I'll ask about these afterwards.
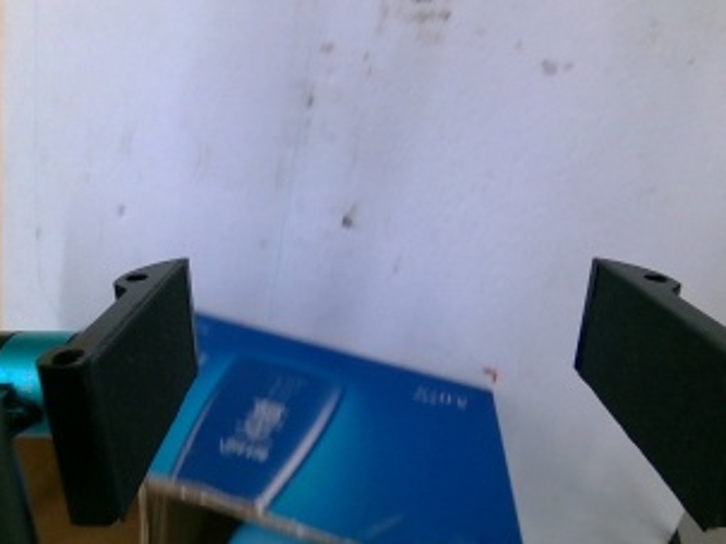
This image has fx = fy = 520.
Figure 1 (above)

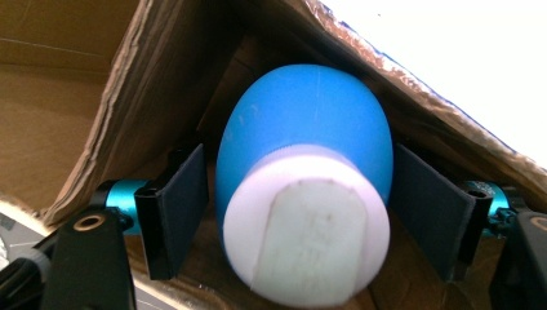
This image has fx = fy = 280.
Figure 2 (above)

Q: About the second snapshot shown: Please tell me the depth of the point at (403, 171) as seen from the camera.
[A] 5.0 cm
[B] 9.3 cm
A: [B] 9.3 cm
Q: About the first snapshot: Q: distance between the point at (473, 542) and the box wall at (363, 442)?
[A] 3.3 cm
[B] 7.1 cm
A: [B] 7.1 cm
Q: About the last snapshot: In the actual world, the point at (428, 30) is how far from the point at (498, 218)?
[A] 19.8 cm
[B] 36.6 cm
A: [A] 19.8 cm
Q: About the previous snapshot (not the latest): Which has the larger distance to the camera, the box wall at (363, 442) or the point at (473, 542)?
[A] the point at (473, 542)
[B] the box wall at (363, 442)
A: [B] the box wall at (363, 442)
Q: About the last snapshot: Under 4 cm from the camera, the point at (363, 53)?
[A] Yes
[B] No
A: [B] No
